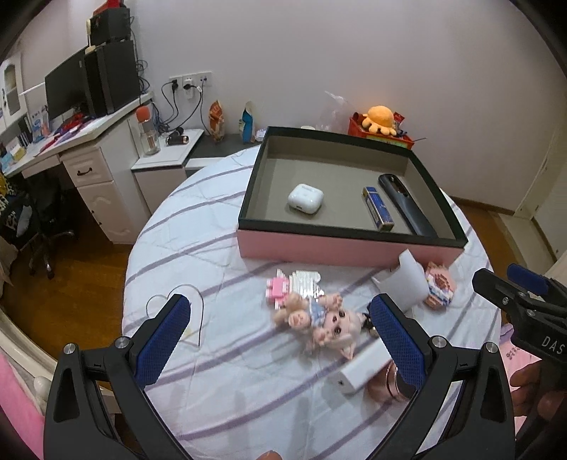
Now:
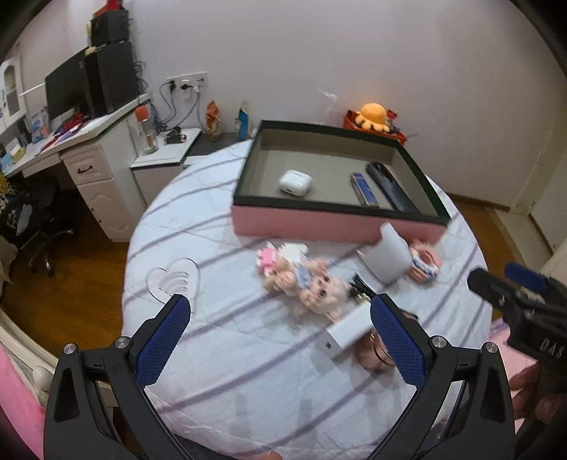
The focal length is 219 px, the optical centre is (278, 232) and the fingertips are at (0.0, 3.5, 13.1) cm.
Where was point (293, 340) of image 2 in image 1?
[304, 376]
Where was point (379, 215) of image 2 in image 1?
[396, 241]
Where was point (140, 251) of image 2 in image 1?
[139, 273]
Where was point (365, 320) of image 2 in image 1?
[380, 356]
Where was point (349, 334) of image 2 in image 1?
[363, 372]
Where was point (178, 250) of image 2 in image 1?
[179, 275]
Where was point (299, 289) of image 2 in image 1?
[313, 328]
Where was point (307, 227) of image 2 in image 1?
[320, 252]
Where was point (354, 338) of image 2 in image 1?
[368, 376]
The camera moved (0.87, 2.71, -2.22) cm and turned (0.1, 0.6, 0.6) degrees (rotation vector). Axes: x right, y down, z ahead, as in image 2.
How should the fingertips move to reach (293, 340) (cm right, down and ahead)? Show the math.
Match in image 1: (304, 376)
Lens distortion: too large to triangulate
Estimated depth ≈ 18.4 cm
Right of the camera ≈ 1.4 cm
Down from the camera ≈ 10.0 cm
From the fingertips = (right, down, depth) − fingertips = (1.4, 10.0, 18.4) − (0.0, 3.5, 13.1) = (1.4, 6.5, 5.3) cm
If I closed now, would that point be between the fingertips? no
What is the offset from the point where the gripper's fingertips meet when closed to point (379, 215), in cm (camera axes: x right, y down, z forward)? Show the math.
Match in image 1: (396, 241)
Lens distortion: too large to triangulate
Estimated depth ≈ 22.9 cm
Right of the camera ≈ 11.5 cm
Down from the camera ≈ -1.9 cm
From the fingertips = (right, down, depth) − fingertips = (11.5, -1.9, 22.9) − (0.0, 3.5, 13.1) = (11.5, -5.4, 9.8) cm
If I closed now, would that point be between the fingertips? no
